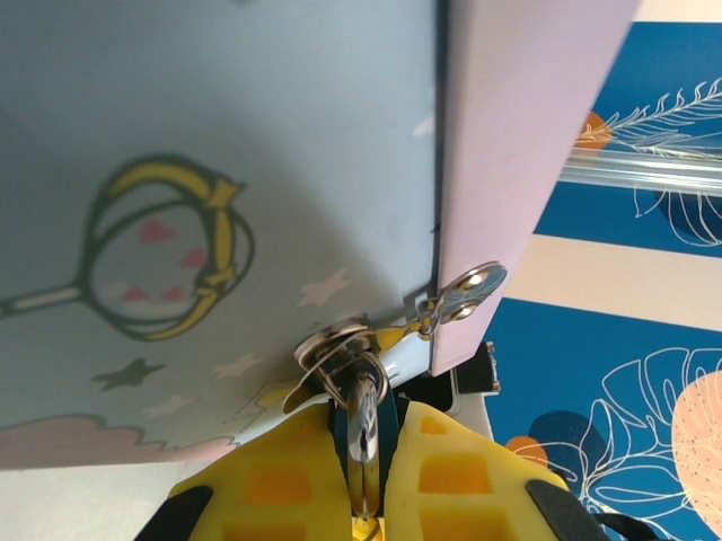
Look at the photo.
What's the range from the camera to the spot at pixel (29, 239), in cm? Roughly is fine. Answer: Estimated at 4 centimetres.
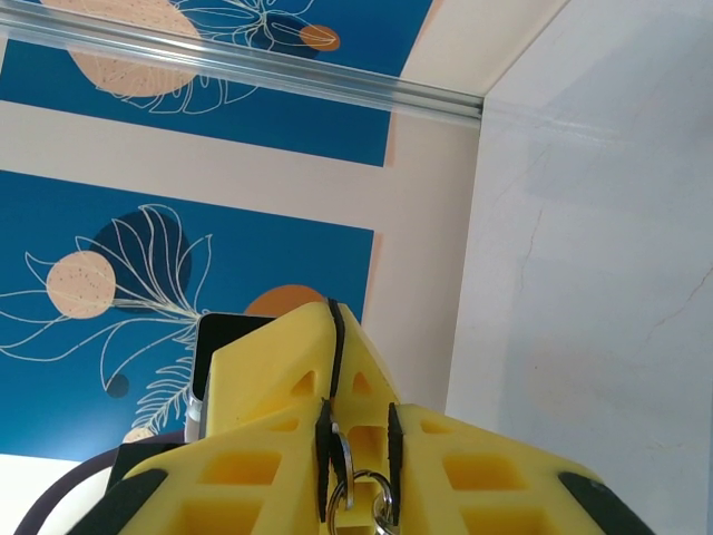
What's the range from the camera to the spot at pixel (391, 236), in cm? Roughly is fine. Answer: Estimated at 72 centimetres.
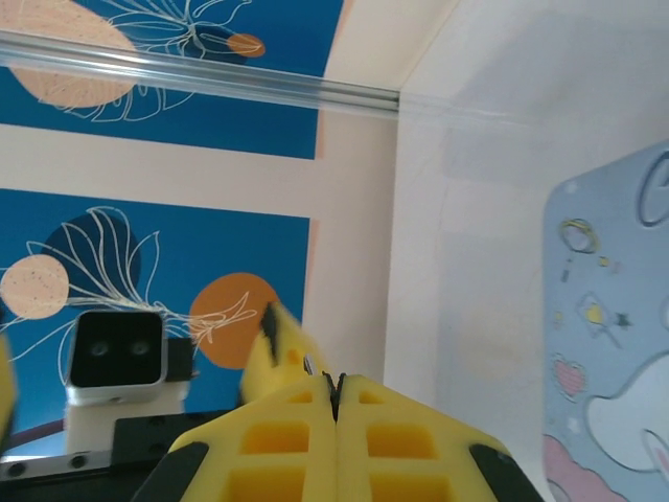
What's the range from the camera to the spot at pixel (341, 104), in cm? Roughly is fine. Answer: Estimated at 76 centimetres.
